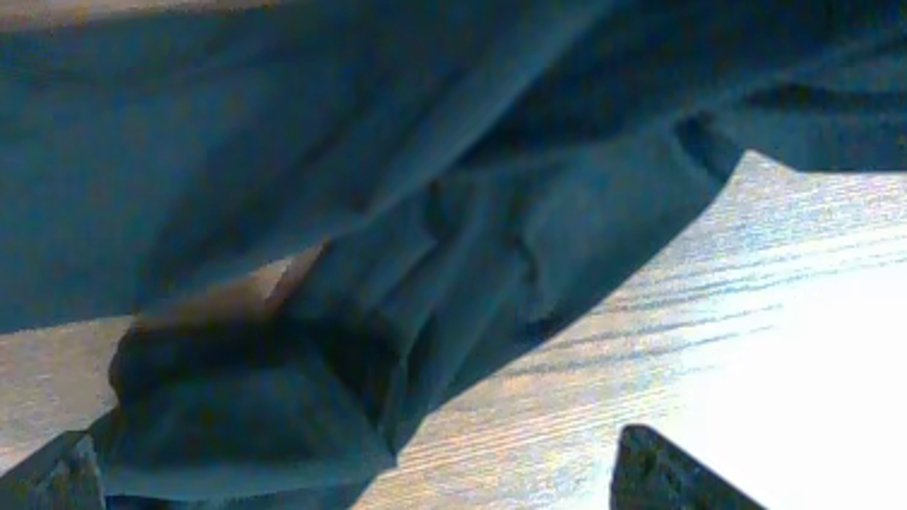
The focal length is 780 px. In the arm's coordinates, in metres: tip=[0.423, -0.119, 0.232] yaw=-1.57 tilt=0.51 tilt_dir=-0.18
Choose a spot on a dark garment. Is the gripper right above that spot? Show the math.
Dark garment: pixel (845, 10)
Going straight down, the gripper lands at: (303, 300)
Error right in the image: about 0.167 m
Error up in the image: about 0.100 m
Image right, in the arm's axes = (cos(yaw), sin(yaw)) = (cos(-1.57), sin(-1.57)) = (0.001, -1.000)
Image up, in the arm's axes = (-sin(yaw), cos(yaw)) = (1.000, 0.001)
Move = error right * image right + error up * image up = 0.167 * (0.001, -1.000) + 0.100 * (1.000, 0.001) = (0.100, -0.167) m
New position = tip + move = (0.423, -0.119) + (0.100, -0.167) = (0.523, -0.286) m
Distance to move = sqrt(0.100^2 + (-0.167)^2) = 0.195 m
Lined up (within 0.02 m)? 0.195 >= 0.02, so no
